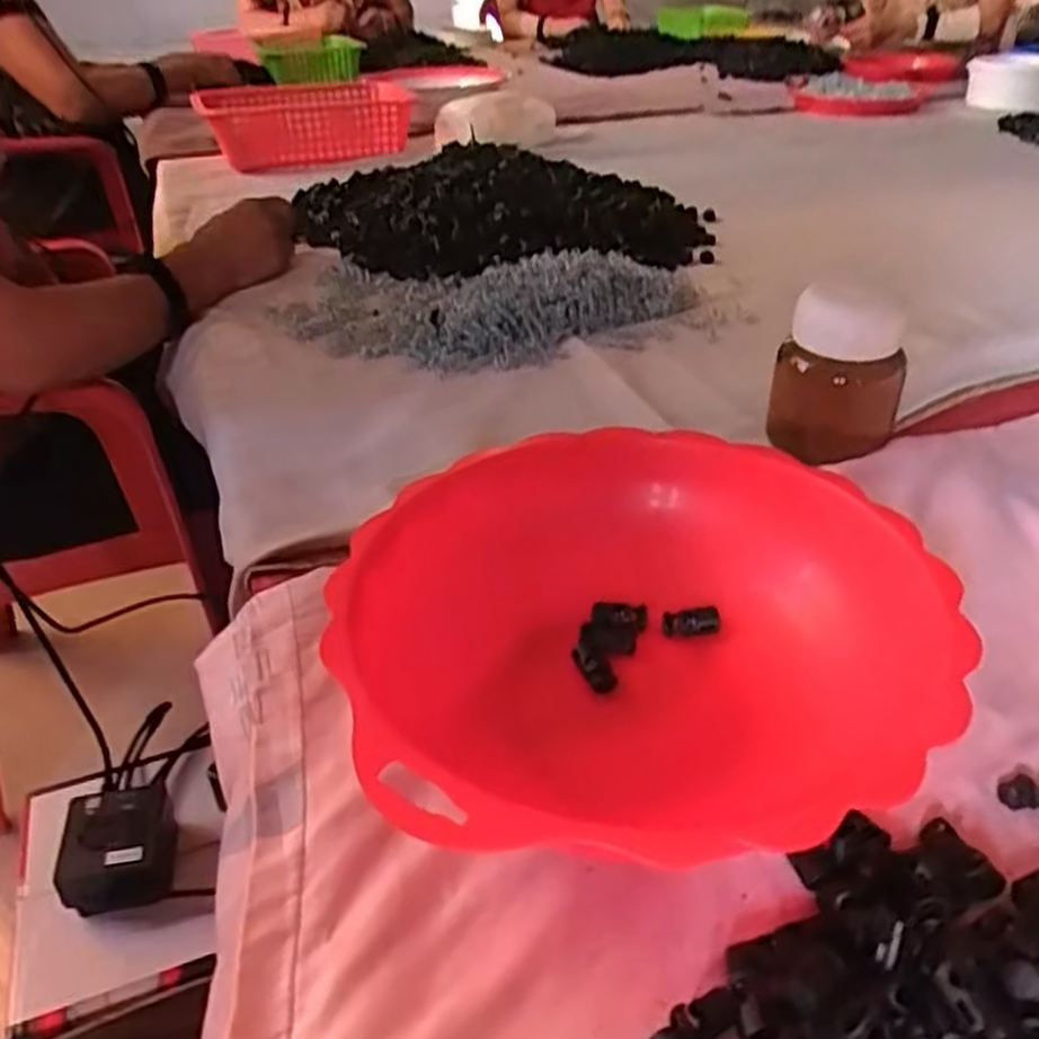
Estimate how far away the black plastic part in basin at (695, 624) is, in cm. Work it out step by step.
Edge pixels: (662, 627), (720, 618)
Physical size: about 2.9 cm
Size in the image = sqrt((720 - 662)^2 + (627 - 618)^2) = 59 px
Focal length: about 880 px
Distance = focal length * physical size / size in the image = 880 * 2.9 / 59 = 43.3 cm
